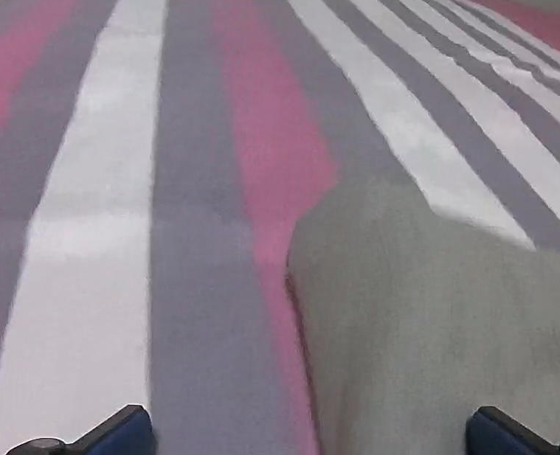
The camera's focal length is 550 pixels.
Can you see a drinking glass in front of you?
No, there is no drinking glass in view.
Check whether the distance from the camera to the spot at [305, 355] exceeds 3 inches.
Yes.
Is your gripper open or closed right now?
Your gripper is open.
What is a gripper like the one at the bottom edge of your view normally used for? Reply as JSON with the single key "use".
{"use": "grasping and holding objects"}
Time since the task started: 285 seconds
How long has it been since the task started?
It has been 285 seconds since the task started.
